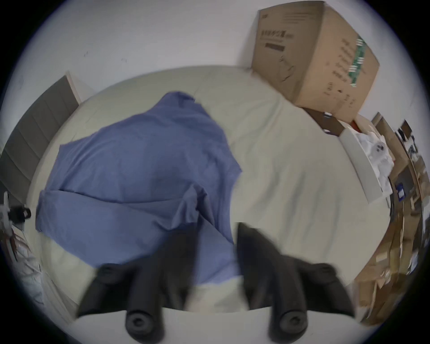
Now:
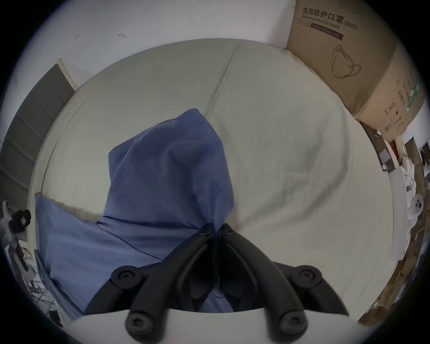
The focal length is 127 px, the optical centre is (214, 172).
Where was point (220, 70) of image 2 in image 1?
[196, 90]
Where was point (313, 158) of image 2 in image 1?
[241, 120]
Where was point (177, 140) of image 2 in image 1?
[174, 118]
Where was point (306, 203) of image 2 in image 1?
[235, 135]
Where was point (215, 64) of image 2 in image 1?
[193, 87]
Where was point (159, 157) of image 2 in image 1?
[166, 123]
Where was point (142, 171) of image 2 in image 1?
[158, 129]
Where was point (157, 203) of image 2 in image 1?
[164, 139]
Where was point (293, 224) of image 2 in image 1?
[227, 141]
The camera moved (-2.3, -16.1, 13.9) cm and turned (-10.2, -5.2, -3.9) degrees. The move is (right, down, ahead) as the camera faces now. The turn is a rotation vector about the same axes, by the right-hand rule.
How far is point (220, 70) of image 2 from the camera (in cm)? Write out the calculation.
In image 1: (196, 90)
Lens distortion: too large to triangulate
Depth ≈ 21.5 cm
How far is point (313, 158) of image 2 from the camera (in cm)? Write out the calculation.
In image 1: (241, 120)
Lens distortion: too large to triangulate
Depth ≈ 13.4 cm
